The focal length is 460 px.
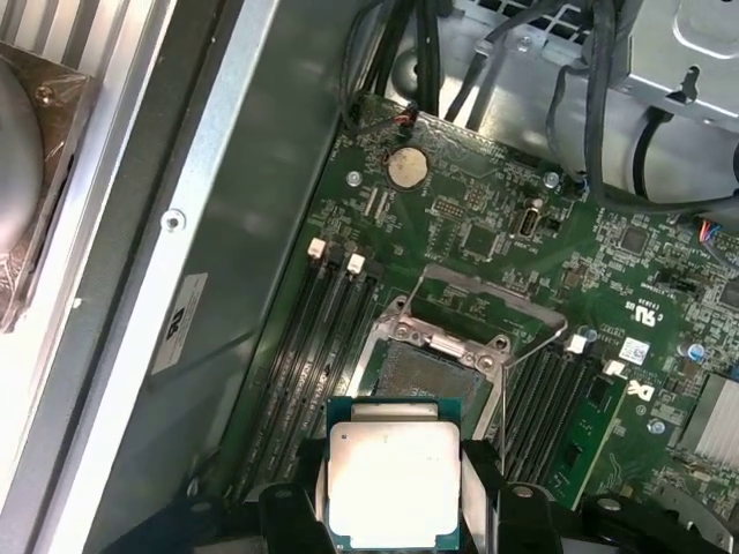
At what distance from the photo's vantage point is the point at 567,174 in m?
0.234

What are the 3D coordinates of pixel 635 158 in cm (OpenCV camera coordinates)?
(14.0, -6.5, 23.8)

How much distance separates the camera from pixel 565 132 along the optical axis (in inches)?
9.72

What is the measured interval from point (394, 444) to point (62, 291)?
0.238m

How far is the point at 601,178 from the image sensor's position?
201mm

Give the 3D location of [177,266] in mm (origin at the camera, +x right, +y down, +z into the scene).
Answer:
(-39, -3, 93)

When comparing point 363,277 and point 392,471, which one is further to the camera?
point 363,277

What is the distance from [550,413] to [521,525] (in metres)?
0.160

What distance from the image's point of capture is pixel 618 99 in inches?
9.58

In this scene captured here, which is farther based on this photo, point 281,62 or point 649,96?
point 649,96

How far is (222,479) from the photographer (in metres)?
0.249

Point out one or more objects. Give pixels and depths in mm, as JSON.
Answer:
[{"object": "open socket", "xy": [433, 375], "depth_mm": 240}, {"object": "cpu", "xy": [394, 480], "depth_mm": 143}, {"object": "motherboard", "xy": [484, 242], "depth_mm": 239}]

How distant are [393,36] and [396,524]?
0.236m

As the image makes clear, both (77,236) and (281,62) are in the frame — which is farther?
(77,236)

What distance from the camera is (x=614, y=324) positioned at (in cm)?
23.9

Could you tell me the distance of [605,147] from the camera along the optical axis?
0.805ft

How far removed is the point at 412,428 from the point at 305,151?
125mm

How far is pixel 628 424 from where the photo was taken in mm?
241
